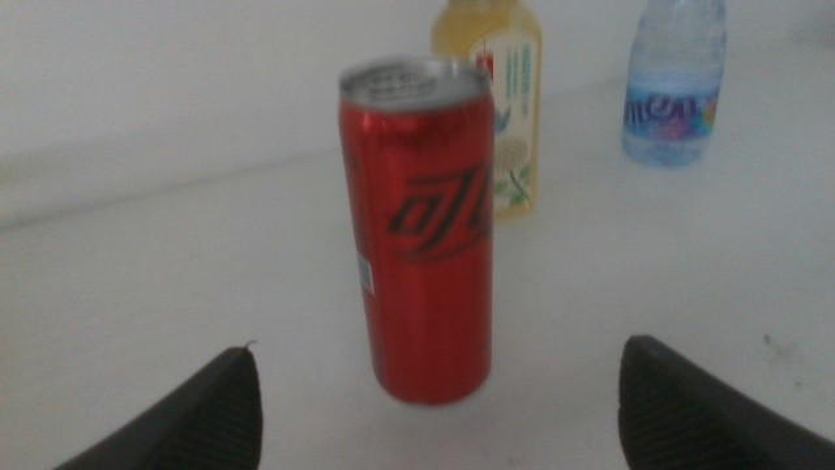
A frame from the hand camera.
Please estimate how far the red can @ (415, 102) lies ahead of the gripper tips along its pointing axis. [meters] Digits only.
0.092
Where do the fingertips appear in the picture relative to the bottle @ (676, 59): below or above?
below
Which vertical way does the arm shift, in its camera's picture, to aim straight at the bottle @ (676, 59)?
up
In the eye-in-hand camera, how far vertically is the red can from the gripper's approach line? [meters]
0.044 up
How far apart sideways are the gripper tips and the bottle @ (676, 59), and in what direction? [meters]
0.173 to the right
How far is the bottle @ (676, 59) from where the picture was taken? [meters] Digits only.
0.406
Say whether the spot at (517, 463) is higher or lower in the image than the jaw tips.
lower
